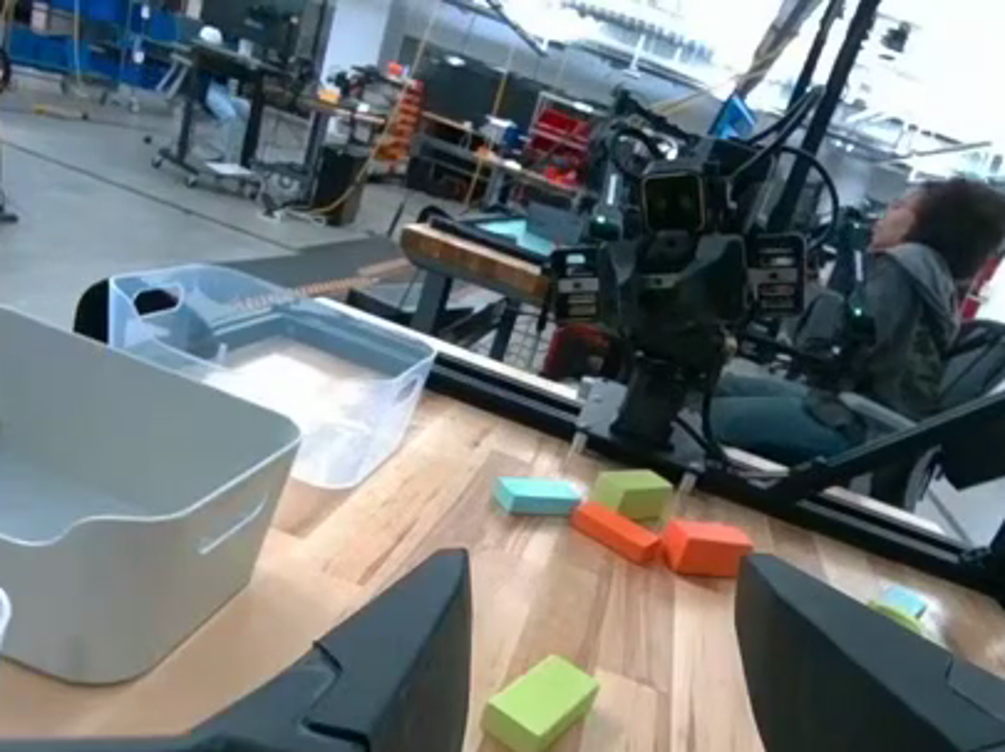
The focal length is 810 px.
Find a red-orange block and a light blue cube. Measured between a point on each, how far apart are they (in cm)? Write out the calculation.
Red-orange block: at (601, 522), depth: about 57.7 cm
Light blue cube: at (529, 495), depth: about 57.3 cm
Gap across the image: about 5.5 cm
Depth gap = 57.7 - 57.3 = 0.4 cm
Distance = sqrt(gap across the image^2 + depth gap^2) = sqrt(5.5^2 + 0.4^2) = 5.5 cm
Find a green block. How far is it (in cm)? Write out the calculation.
Pixel: (539, 706)
Edge pixels: (517, 681), (563, 730)
Span in the image = sqrt((563 - 517)^2 + (730 - 681)^2) = 67 px
True span: about 3.0 cm
Distance from the camera = focal length * true span / span in the image = 810 * 3.0 / 67 = 36.3 cm
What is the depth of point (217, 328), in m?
0.656
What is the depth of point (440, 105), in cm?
414.6
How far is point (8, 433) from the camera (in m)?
0.412
